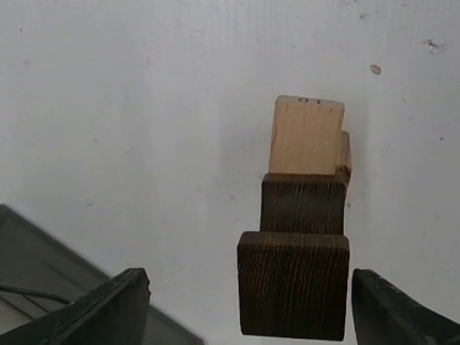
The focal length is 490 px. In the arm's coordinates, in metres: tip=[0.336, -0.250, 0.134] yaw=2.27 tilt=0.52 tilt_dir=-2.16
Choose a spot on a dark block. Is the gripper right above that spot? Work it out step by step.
Dark block: at (291, 275)
Going straight down, the gripper lands at: (246, 279)
Gap right in the picture ≈ 0.015 m
Gap up in the picture ≈ 0.011 m
Picture right, in the arm's axes = (cos(yaw), sin(yaw)) = (cos(2.27), sin(2.27)) = (-0.644, 0.765)
Picture up, in the arm's axes = (-sin(yaw), cos(yaw)) = (-0.765, -0.644)
Move = gap right · picture right + gap up · picture up = 0.015 · (-0.644, 0.765) + 0.011 · (-0.765, -0.644) = (-0.018, 0.004) m
Goal = tip + move = (0.336, -0.250) + (-0.018, 0.004) = (0.318, -0.246) m
Distance to move = √((-0.018)² + 0.004²) = 0.018 m
Lined up (within 0.02 m)? 0.018 < 0.02, so yes
